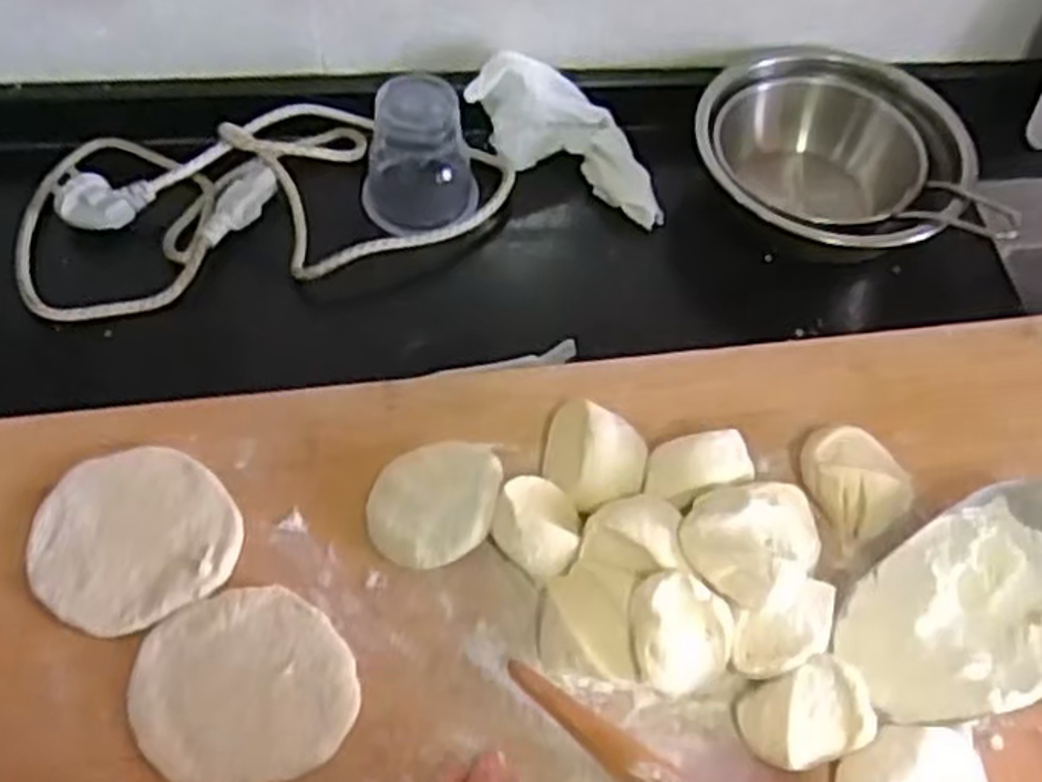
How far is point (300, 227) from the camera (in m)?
0.622
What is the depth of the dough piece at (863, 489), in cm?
53.5
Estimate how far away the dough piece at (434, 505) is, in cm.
51.5
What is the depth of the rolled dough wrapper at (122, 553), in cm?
50.5
